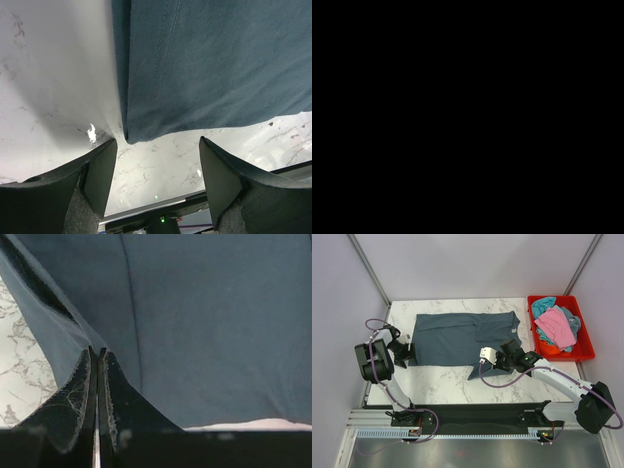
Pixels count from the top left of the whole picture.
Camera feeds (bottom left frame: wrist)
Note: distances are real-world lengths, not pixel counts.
Between the spot at (181, 257) and the spot at (175, 384), the distance is 92 mm.
From the look of it, the slate-blue t-shirt near (213, 239) is 259 mm from the camera.
Measured from the camera, the spot at (175, 384) is 287 mm away.
Ranking the spot at (302, 392) and the spot at (198, 319) by depth, the farther comes out as the spot at (302, 392).
Between the spot at (155, 403) and the spot at (80, 359), the greater distance from the camera belongs to the spot at (155, 403).
